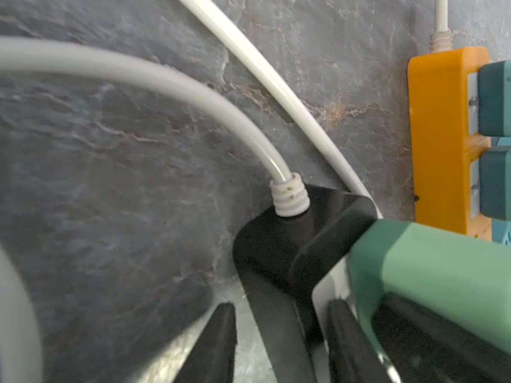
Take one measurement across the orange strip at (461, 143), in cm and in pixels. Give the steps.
Actual size ≈ 5.2 cm
Edges: (411, 144), (490, 143)
Size in pixels = sqrt((490 - 411)^2 + (144 - 143)^2) = 79 px
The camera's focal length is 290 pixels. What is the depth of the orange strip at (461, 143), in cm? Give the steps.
Depth = focal length * actual size / size in pixels = 290 * 5.2 / 79 = 19.1 cm
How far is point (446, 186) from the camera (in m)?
0.178
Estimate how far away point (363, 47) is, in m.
0.153
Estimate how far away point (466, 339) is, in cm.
7.1
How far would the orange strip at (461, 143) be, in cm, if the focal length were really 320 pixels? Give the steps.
Depth = focal length * actual size / size in pixels = 320 * 5.2 / 79 = 21.1 cm
